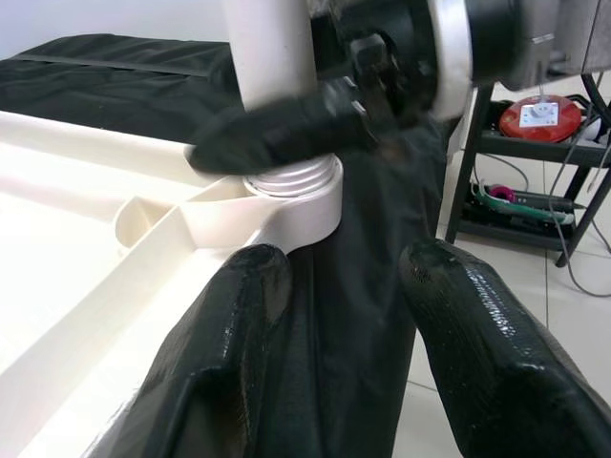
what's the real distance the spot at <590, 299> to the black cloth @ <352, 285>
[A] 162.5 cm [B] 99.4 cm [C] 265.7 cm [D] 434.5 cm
B
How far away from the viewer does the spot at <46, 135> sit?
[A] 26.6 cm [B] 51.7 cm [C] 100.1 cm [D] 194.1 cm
A
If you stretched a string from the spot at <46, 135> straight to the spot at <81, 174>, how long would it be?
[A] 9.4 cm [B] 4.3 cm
B
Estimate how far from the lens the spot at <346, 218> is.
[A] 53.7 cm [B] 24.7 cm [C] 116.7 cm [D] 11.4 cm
B
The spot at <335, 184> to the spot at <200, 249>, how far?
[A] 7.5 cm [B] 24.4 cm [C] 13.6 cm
A
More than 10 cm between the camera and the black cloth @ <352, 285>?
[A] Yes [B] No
A
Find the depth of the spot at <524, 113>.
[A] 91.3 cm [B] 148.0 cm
A
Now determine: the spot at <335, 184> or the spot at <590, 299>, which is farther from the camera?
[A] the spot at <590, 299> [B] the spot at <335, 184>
A
